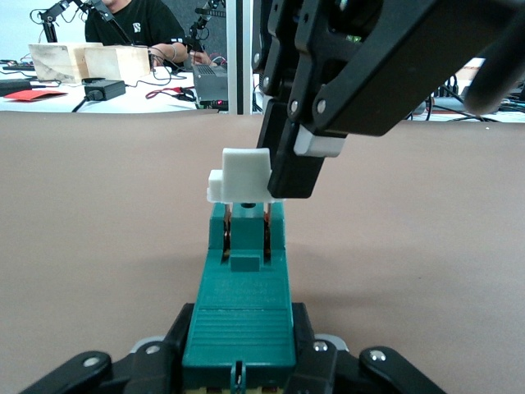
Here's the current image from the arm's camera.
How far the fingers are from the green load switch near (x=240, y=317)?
approx. 3.9 centimetres
